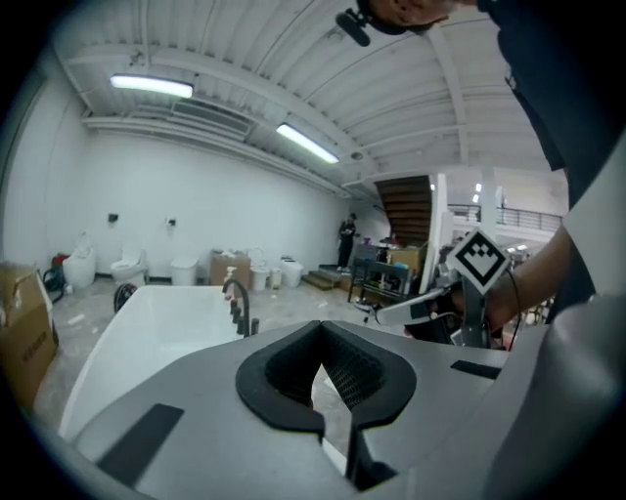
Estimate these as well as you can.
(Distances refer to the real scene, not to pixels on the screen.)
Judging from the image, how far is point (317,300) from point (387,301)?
1.35 meters
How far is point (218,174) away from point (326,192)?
2.90 meters
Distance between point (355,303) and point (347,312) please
0.27 meters
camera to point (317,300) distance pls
2.70 meters
